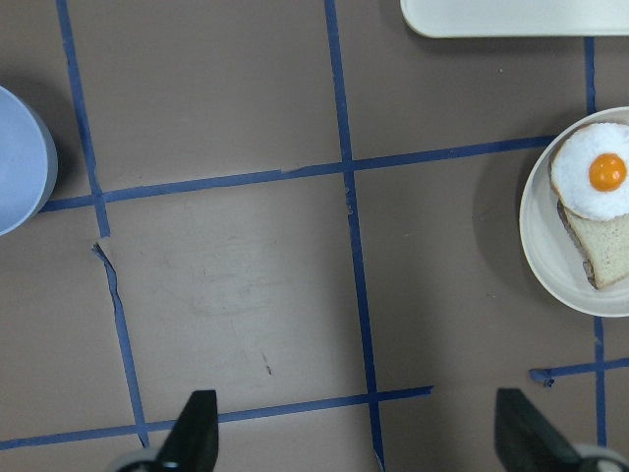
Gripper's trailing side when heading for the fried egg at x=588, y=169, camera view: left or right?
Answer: left
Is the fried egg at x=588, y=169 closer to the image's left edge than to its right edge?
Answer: no
